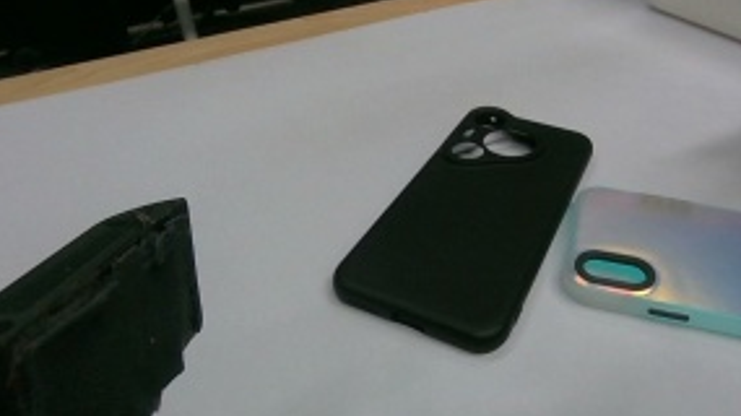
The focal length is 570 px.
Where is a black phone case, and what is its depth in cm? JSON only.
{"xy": [438, 269], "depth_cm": 23.8}
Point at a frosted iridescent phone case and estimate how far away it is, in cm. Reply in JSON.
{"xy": [664, 256], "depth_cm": 24.7}
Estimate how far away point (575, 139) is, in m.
0.316
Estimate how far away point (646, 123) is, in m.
0.348
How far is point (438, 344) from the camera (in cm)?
22.0
